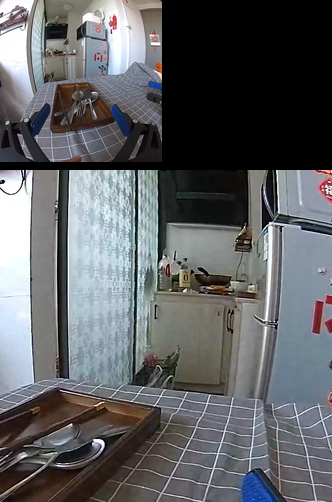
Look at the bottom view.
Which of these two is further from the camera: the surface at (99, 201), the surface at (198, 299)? the surface at (198, 299)
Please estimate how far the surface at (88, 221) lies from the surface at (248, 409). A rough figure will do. approximately 3 feet
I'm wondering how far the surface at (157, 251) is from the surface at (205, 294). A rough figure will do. approximately 2 feet
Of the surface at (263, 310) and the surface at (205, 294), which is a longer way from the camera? the surface at (205, 294)
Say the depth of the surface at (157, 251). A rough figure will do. approximately 8 feet
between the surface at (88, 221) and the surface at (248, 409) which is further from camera the surface at (88, 221)
